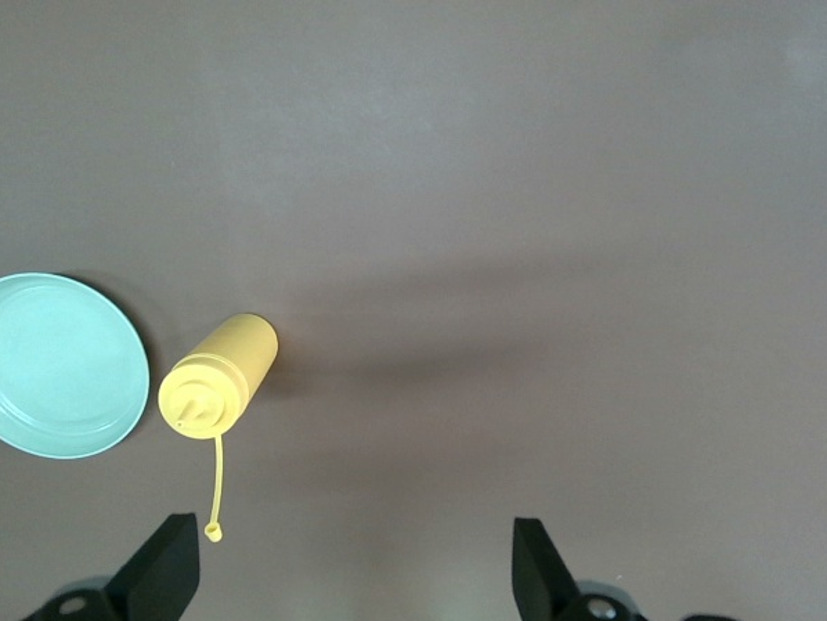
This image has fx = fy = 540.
Input: Which way should the end effector shift to line up with the yellow squeeze bottle at x=206, y=393, left or right?
Output: Left.
Input: Ignoring left-right and up-down, how far ahead of the fingers along the gripper's pointing direction is the yellow squeeze bottle at x=206, y=393?
Output: Roughly 23.4 cm.
